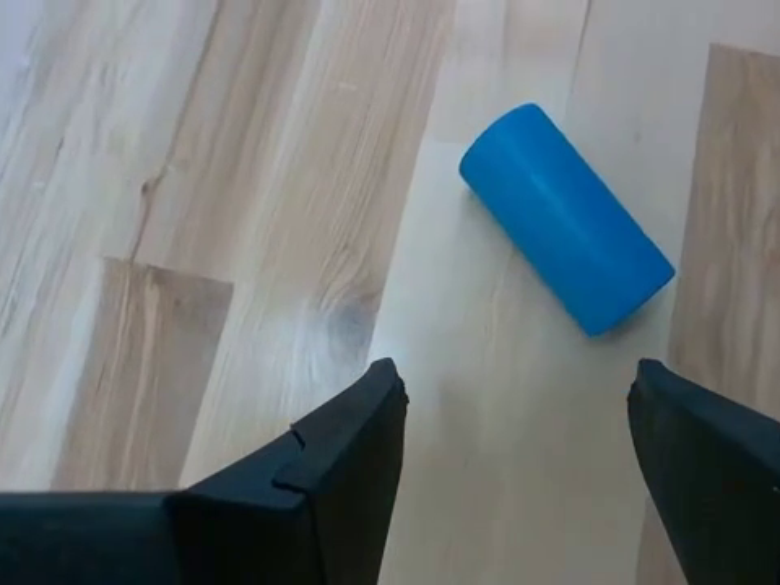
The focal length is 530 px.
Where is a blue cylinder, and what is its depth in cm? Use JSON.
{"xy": [567, 218], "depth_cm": 13.6}
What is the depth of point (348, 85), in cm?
16.9
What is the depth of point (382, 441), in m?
0.085
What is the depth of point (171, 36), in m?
0.170
